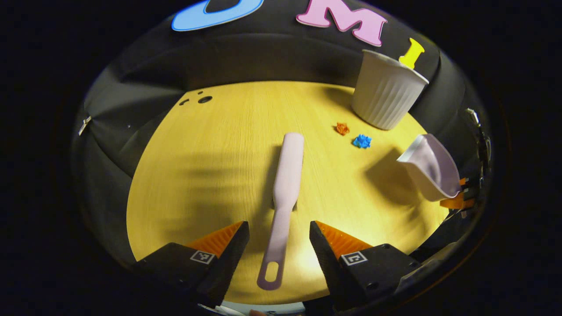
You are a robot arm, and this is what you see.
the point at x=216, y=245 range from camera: 8.3 centimetres
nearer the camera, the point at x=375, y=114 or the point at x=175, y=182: the point at x=175, y=182
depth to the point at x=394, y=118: 30.5 centimetres
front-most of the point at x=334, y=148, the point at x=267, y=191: the point at x=267, y=191
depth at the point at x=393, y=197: 21.9 centimetres
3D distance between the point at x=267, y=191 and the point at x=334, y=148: 18.2 centimetres
